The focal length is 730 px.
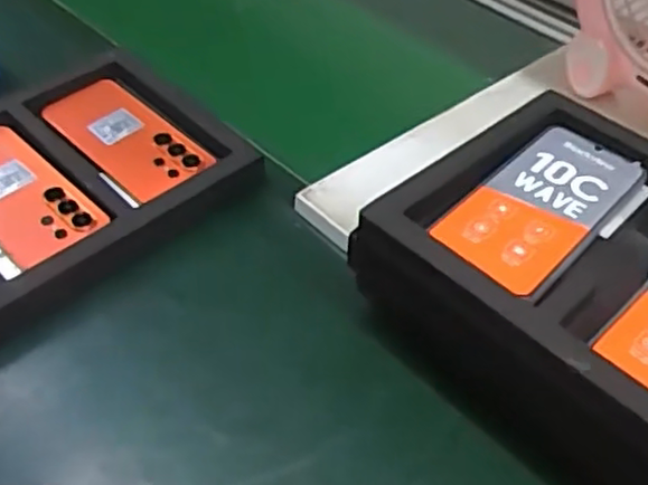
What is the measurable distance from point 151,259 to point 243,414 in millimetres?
152

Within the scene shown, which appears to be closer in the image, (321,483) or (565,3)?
(321,483)

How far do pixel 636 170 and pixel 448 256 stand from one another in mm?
180

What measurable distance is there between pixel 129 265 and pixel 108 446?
14.8 centimetres

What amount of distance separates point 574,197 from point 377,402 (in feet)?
0.636

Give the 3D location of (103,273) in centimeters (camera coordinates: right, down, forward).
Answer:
(-16.9, 2.4, 55.4)

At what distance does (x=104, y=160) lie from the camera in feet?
2.082

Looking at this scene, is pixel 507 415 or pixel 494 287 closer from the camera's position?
pixel 494 287

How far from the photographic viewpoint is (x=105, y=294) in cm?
55.1

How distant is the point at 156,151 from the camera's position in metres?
0.637

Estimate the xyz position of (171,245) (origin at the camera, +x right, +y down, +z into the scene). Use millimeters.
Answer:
(-121, 2, 575)

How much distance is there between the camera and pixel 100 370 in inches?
20.22

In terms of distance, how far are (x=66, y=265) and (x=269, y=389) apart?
7.12 inches

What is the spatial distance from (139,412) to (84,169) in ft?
0.755

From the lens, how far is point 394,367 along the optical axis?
0.524 metres

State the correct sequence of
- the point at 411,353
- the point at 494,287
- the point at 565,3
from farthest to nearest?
the point at 565,3, the point at 411,353, the point at 494,287

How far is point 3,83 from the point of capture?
0.729 metres

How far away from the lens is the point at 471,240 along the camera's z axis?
46.1 cm

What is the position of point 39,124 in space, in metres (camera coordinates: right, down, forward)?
(-0.256, -0.107, 0.652)

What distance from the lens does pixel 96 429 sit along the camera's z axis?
18.85 inches

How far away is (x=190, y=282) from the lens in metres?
0.567

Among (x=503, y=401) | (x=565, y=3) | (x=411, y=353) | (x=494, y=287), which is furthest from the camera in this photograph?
(x=565, y=3)

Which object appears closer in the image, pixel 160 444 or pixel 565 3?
pixel 160 444
